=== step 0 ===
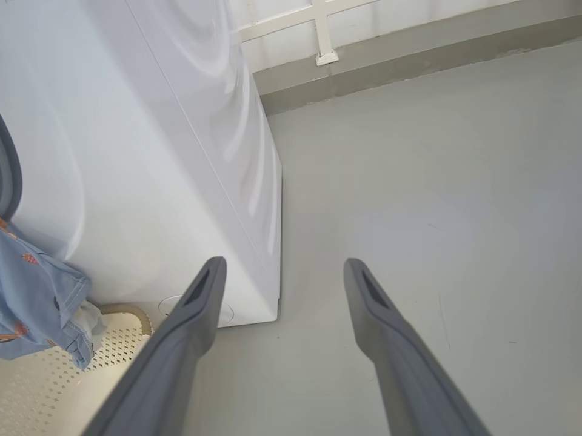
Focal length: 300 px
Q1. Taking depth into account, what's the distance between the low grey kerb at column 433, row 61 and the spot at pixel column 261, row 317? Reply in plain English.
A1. The distance is about 78 centimeters.

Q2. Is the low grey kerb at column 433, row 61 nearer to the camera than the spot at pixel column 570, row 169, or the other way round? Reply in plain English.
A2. That would be the spot at pixel column 570, row 169.

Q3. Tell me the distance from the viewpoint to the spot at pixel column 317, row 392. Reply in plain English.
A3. It's 35 centimeters away.

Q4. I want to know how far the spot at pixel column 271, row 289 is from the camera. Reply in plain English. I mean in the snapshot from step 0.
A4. 41 centimeters, roughly.

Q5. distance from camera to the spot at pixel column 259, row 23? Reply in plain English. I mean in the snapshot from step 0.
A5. Maybe 78 centimeters.

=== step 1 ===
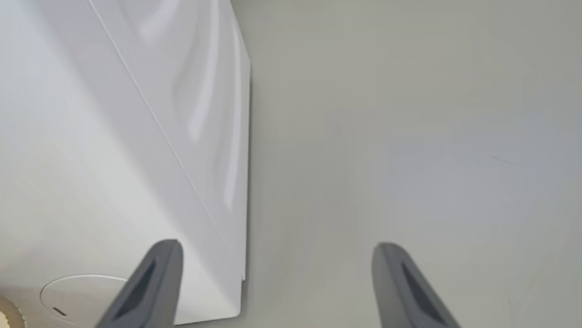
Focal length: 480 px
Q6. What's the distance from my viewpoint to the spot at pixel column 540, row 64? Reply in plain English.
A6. Somewhere near 54 centimeters.

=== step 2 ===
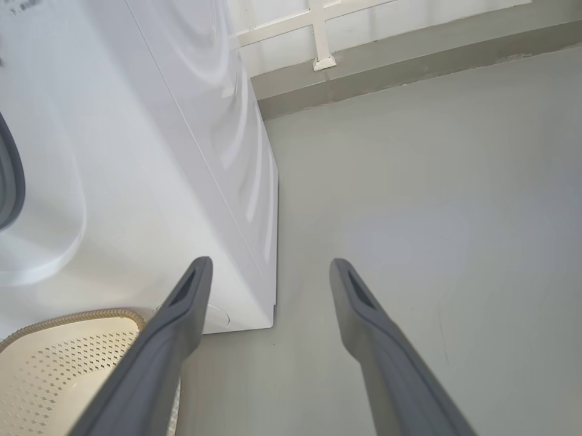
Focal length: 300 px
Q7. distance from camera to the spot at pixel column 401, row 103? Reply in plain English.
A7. Somewhere near 78 centimeters.

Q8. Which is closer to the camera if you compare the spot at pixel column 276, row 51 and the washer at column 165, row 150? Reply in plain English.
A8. The washer at column 165, row 150, it seems.

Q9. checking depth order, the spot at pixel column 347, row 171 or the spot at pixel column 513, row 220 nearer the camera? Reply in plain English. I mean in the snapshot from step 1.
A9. The spot at pixel column 513, row 220 is nearer the lens.

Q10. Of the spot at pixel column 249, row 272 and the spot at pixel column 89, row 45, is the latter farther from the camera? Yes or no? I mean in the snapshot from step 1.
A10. no

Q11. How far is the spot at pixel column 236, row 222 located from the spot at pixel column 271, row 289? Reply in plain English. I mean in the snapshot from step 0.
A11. I'd say 13 centimeters.

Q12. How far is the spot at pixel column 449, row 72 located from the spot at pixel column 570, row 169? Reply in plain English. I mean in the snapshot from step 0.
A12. Around 45 centimeters, point to point.

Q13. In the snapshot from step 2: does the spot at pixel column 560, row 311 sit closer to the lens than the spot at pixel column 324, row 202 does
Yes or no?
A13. yes

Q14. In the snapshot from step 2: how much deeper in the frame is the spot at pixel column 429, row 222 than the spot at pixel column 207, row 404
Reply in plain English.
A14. Around 13 centimeters deeper.

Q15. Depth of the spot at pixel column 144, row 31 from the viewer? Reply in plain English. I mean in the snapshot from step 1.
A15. Somewhere near 31 centimeters.

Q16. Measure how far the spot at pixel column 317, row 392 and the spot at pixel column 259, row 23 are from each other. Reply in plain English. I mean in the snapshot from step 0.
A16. roughly 86 centimeters

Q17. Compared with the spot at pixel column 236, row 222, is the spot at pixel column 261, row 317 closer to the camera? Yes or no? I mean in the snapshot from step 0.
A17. no

